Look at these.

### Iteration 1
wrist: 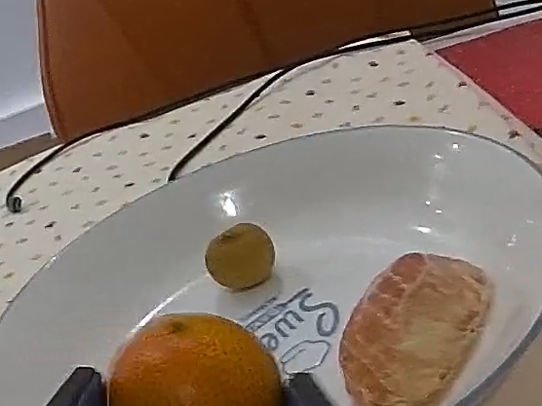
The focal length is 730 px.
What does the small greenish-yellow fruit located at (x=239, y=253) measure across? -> 2.9 centimetres

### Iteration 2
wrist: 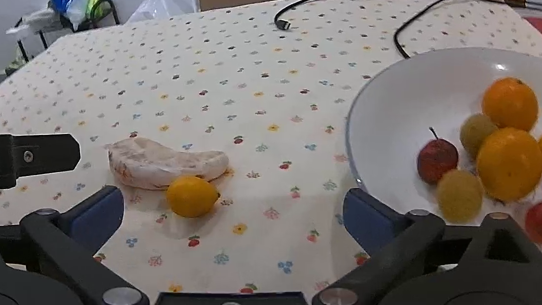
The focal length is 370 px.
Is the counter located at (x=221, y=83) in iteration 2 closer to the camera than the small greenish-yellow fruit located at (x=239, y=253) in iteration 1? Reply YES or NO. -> NO
